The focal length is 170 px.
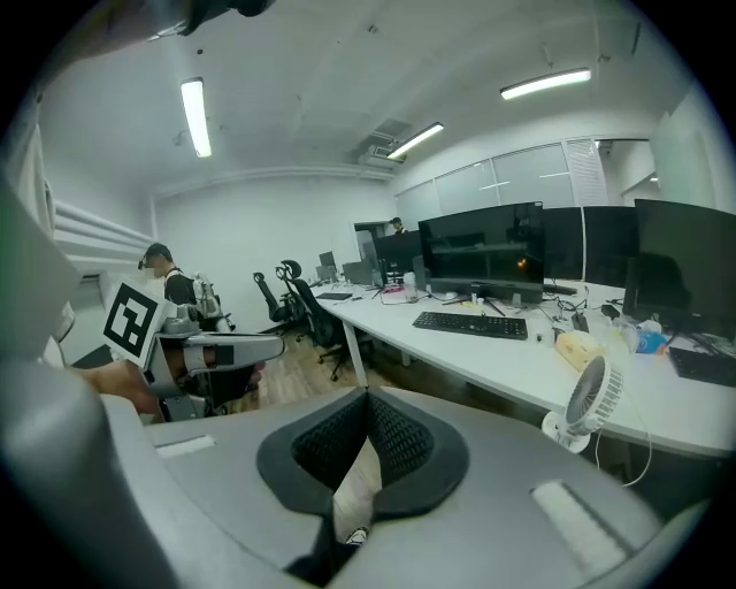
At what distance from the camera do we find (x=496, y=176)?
2123mm

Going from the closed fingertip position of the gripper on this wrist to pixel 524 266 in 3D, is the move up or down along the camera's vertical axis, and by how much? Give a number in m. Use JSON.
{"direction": "up", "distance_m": 0.184}

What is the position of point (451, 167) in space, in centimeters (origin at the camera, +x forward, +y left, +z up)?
(268.7, -160.0, 252.2)

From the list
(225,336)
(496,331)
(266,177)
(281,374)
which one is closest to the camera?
(225,336)

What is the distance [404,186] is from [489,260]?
4008mm

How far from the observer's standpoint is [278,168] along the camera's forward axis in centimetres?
249.8

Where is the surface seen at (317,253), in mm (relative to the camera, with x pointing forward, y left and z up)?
(3366, 1015, 899)

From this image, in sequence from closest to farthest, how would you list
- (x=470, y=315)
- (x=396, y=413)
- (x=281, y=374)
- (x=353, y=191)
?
(x=396, y=413) < (x=470, y=315) < (x=281, y=374) < (x=353, y=191)

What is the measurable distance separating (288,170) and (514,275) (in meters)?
3.70

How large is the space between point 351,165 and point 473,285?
150.95 inches

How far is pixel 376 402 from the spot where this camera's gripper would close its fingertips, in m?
0.02

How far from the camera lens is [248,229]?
2618 millimetres

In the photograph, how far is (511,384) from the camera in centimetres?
32.5

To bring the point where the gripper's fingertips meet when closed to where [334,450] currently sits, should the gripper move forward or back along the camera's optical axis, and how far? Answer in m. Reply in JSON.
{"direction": "back", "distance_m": 0.040}

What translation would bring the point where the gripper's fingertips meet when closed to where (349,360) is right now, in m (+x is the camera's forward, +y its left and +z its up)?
(1.756, 0.207, -0.643)

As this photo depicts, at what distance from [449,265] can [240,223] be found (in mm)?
3353

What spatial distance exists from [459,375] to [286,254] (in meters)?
3.31

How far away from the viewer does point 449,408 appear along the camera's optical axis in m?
0.07

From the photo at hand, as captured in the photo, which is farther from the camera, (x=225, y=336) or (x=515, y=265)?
(x=515, y=265)

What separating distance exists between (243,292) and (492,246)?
11.192 ft

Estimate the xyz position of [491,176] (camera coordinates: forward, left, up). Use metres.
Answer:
(2.186, -2.064, 2.038)

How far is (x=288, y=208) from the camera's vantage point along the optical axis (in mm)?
2948

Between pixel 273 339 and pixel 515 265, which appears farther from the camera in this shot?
pixel 515 265

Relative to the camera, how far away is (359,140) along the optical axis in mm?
2851

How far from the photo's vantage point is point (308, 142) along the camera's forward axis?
99.97 inches

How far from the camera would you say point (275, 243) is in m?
2.90
